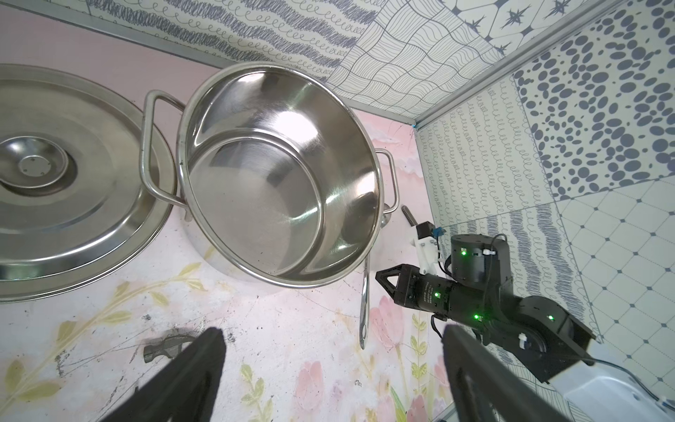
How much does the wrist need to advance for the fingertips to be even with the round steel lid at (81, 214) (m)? 0.184
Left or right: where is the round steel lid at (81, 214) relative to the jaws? left
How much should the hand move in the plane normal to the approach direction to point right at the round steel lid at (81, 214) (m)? left by 0.299; down by 0.048
